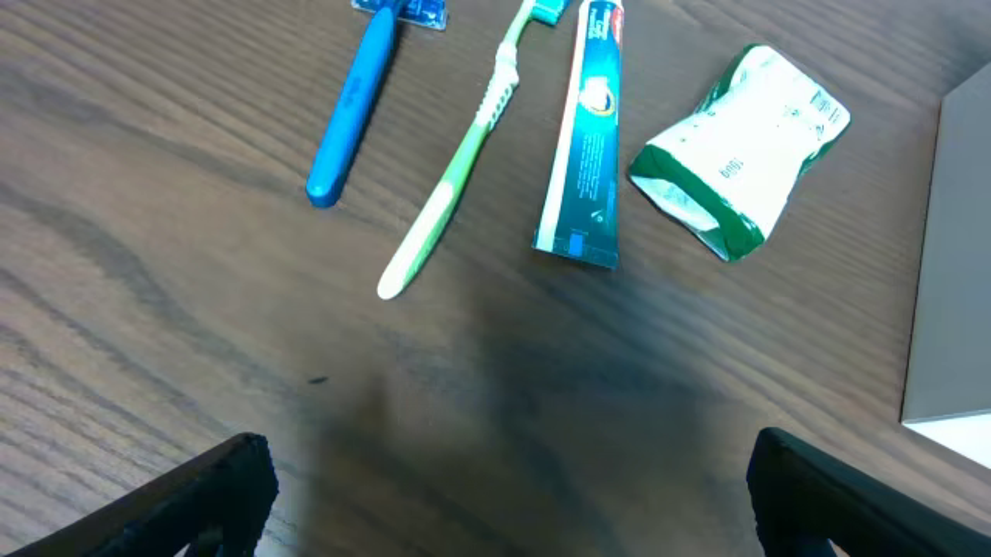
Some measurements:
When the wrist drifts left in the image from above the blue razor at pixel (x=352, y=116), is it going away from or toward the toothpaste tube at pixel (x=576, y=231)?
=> away from
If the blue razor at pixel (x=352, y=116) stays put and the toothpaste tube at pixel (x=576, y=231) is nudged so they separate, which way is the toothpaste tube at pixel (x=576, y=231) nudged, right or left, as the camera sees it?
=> right
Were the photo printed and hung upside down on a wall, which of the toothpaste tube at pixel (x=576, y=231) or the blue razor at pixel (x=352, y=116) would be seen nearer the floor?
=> the blue razor
